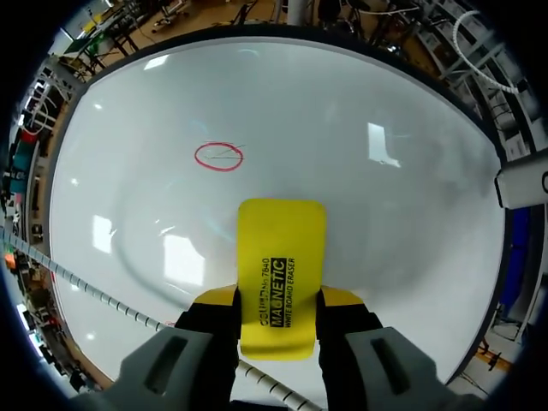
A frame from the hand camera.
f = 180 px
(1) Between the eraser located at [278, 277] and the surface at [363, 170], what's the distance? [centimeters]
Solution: 10.0cm.
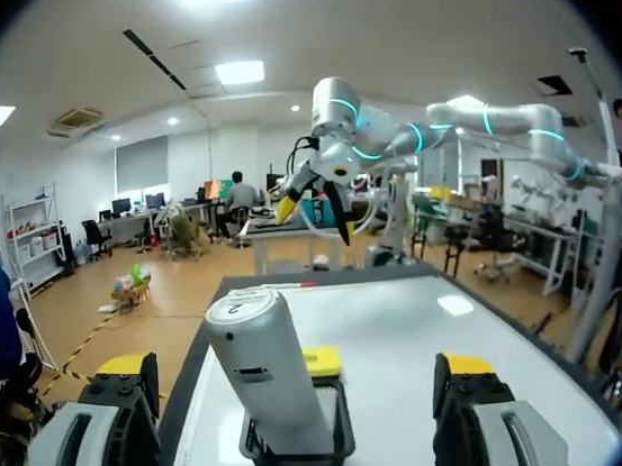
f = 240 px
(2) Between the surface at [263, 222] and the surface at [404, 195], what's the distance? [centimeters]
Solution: 138.3cm.
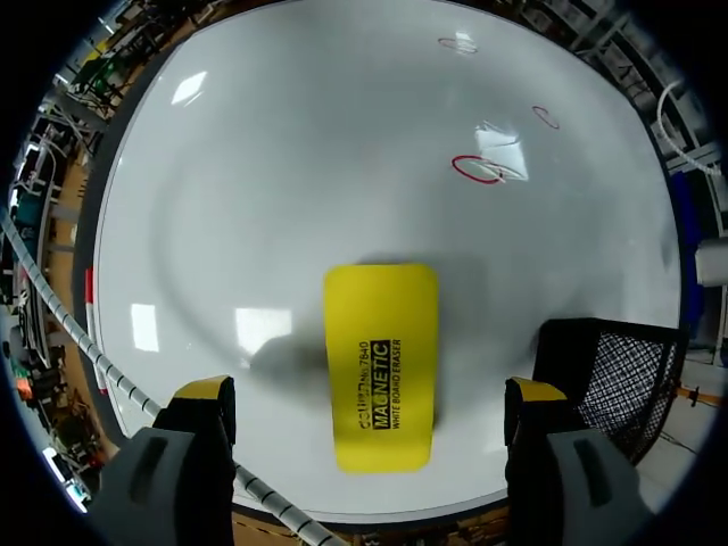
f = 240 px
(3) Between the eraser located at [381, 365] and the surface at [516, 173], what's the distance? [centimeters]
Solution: 14.9cm.
